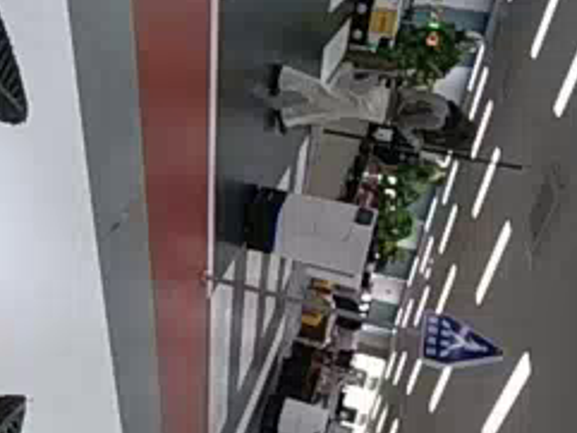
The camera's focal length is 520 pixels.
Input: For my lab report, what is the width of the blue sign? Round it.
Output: 0.4 m
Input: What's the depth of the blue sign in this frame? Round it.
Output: 3.2 m
